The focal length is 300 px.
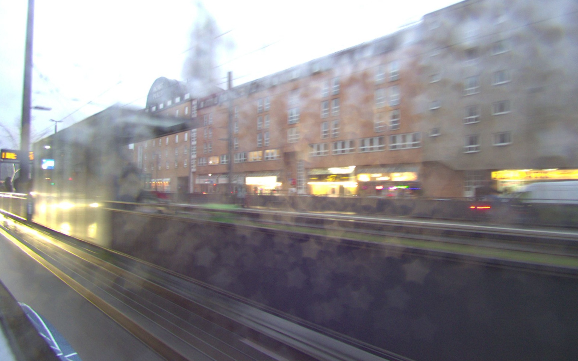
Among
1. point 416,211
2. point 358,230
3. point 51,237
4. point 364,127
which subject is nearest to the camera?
point 51,237

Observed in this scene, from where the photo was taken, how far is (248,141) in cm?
5048

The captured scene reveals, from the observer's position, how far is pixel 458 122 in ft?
95.6

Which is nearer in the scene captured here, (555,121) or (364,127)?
(555,121)

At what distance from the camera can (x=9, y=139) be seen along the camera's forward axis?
15483 millimetres

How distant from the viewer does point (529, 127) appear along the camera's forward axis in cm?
2555

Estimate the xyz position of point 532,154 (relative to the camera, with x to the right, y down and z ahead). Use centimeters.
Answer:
(2096, -206, 2535)

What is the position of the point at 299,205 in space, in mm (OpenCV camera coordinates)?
(894, 1432, 17276)

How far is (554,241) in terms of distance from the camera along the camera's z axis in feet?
26.2

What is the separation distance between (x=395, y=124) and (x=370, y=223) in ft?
91.3

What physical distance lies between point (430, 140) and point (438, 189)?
5.15m

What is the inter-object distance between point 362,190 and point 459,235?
27.4 metres

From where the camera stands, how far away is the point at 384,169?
3491 centimetres

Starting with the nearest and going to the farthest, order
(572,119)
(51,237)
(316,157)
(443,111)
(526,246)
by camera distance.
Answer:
(51,237)
(526,246)
(572,119)
(443,111)
(316,157)

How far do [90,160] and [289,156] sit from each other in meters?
39.7

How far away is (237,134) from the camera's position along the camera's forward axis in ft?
172

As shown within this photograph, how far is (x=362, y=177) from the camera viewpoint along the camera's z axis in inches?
1409

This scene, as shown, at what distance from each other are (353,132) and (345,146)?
547 centimetres

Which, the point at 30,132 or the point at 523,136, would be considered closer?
the point at 30,132

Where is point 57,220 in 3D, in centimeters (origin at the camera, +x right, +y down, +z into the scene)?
(-591, 104, 783)

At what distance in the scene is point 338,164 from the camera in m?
38.7

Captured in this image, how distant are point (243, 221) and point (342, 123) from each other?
89.9 ft

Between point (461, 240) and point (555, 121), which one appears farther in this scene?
point (555, 121)
